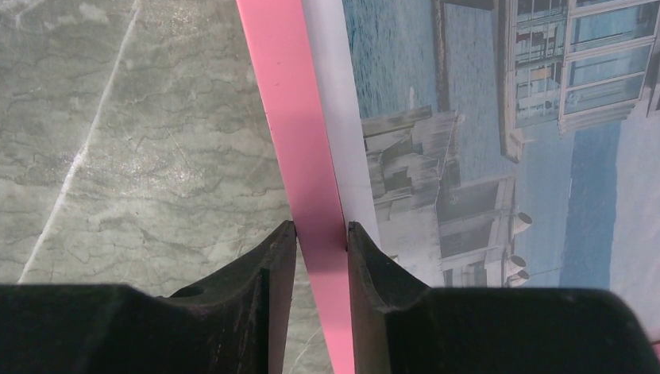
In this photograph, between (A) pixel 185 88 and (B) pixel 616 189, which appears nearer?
(A) pixel 185 88

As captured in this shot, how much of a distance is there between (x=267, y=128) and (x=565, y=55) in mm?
124

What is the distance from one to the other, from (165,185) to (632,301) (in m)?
0.263

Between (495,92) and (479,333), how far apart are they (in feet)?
0.429

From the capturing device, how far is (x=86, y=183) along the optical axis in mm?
144

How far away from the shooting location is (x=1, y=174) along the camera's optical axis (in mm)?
139

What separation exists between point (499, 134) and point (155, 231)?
15.8 cm

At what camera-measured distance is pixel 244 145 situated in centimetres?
14.5

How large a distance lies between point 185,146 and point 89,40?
0.160ft

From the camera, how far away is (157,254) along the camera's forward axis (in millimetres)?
162

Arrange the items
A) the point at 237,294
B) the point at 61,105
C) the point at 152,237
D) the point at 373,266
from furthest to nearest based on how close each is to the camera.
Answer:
the point at 152,237 → the point at 61,105 → the point at 373,266 → the point at 237,294

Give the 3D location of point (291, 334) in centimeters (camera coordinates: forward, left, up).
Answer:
(19.2, 2.1, -8.2)

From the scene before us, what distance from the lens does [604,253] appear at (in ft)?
0.596

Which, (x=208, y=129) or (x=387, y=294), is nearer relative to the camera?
(x=387, y=294)

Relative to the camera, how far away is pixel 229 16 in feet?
0.409

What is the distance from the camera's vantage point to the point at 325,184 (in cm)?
13.8

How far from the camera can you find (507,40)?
130 millimetres

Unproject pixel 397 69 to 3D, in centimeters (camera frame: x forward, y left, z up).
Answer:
(13.1, -2.6, 4.5)

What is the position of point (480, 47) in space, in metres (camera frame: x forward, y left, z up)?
(0.130, -0.058, 0.054)

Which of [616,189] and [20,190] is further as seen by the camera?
[616,189]

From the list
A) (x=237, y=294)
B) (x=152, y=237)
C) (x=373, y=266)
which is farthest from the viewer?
(x=152, y=237)

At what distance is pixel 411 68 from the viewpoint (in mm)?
131

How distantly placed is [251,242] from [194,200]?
0.108 ft
